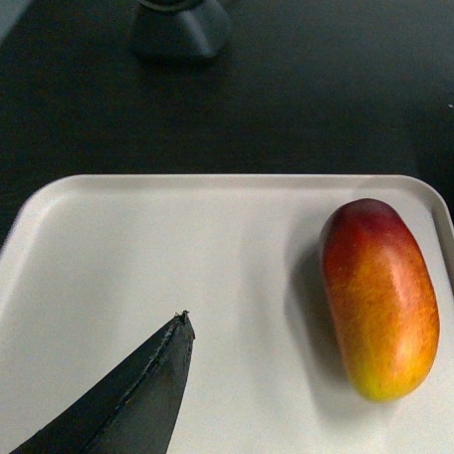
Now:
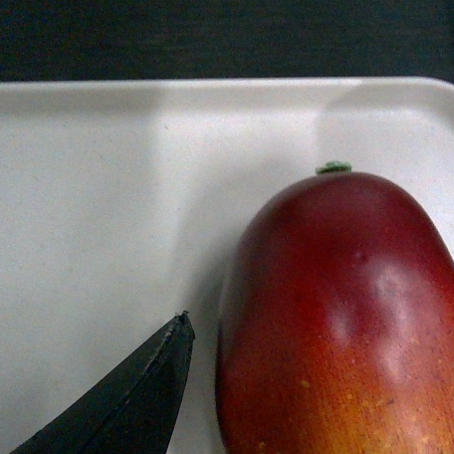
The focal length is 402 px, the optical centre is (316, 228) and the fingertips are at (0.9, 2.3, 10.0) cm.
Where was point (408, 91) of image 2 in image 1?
[395, 181]
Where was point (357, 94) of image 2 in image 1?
[370, 182]
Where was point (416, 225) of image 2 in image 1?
[397, 218]
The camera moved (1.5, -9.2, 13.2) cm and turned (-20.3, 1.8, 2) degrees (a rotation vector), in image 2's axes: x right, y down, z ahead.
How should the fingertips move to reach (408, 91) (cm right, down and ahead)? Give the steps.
Match in image 1: (395, 181)
Lens distortion: small
Corrected for the turn = (395, 181) rotated by (20.3, -1.8, -2) degrees = (386, 21)
Disparity in y = 21 − 91 = -70 px
Pixels from centre = 21 − 228 = -207 px
Depth = (focal length × move down − pixels from centre × move ahead) / disparity = (402 × (-9.2) − (-207) × 13.2) / (-70) = (-3698.4 − (-2732.4)) / (-70) = -966 / (-70) = 13.8 cm
Right of the camera = (x − centre x) × depth / focal length = (408 − 316) × 13.8 / 402 = 3.2 cm
Down from the camera = (y − centre y) × depth / focal length = (91 − 228) × 13.8 / 402 = -4.7 cm
Offset = (right, down, depth) − fingertips = (3.2, -4.7, 13.8) − (0.9, 2.3, 10.0) = (2.3, -7.0, 3.8) cm
Would the fingertips close on that exact spot? no
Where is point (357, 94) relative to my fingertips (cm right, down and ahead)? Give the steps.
Match in image 1: (370, 182)
Lens distortion: small
Corrected for the turn = (370, 182) rotated by (20.3, -1.8, -2) degrees = (358, 23)
Disparity in y = 23 − 94 = -71 px
Pixels from centre = 23 − 228 = -205 px
Depth = (focal length × move down − pixels from centre × move ahead) / disparity = (402 × (-9.2) − (-205) × 13.2) / (-71) = (-3698.4 − (-2706)) / (-71) = -992.4 / (-71) = 14.0 cm
Right of the camera = (x − centre x) × depth / focal length = (357 − 316) × 14.0 / 402 = 1.4 cm
Down from the camera = (y − centre y) × depth / focal length = (94 − 228) × 14.0 / 402 = -4.7 cm
Offset = (right, down, depth) − fingertips = (1.4, -4.7, 14.0) − (0.9, 2.3, 10.0) = (0.5, -7.0, 4.0) cm
Would the fingertips close on that exact spot? no
